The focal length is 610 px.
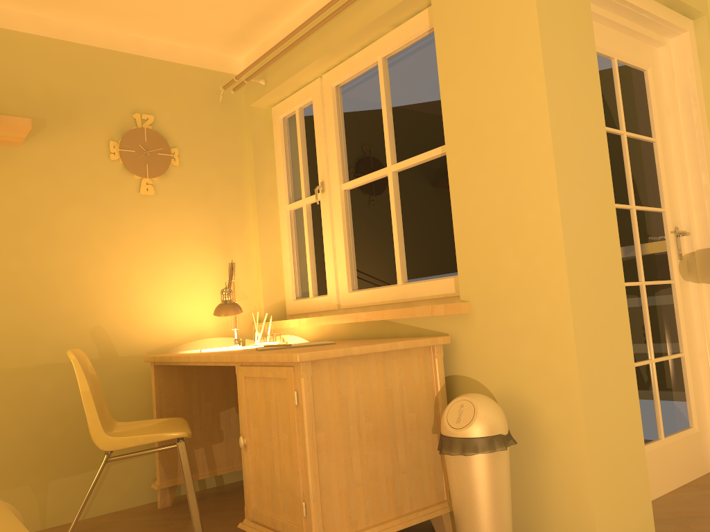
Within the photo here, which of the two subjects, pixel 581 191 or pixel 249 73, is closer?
pixel 581 191

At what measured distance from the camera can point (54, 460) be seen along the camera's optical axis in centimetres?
279

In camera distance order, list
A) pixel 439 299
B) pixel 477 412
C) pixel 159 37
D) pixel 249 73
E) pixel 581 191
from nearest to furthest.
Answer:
pixel 477 412 < pixel 581 191 < pixel 439 299 < pixel 159 37 < pixel 249 73

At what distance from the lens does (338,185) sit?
312cm

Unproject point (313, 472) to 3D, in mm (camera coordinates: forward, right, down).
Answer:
(1896, -127, 636)

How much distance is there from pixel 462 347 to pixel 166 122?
6.73ft

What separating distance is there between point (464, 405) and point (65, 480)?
194 centimetres

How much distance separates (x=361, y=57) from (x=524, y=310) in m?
1.55

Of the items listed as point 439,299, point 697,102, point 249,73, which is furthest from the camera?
point 249,73

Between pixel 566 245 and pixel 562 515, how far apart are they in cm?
86

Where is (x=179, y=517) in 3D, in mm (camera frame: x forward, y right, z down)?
(2742, -784, 1121)

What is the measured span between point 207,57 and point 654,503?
3.13 metres

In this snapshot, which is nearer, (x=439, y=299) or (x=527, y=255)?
(x=527, y=255)

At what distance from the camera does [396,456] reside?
2.13 meters

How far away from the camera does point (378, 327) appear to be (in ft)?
8.78

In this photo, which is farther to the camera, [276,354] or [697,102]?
[697,102]

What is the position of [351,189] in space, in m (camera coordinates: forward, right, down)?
(3.07, -0.02, -0.38)

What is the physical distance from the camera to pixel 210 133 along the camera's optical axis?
3.46 meters

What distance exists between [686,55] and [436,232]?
4.97 ft

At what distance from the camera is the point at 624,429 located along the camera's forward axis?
80.0 inches

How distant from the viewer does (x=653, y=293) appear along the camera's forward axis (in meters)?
2.68

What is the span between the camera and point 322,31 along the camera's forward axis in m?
2.99

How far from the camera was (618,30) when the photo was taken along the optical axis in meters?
2.74
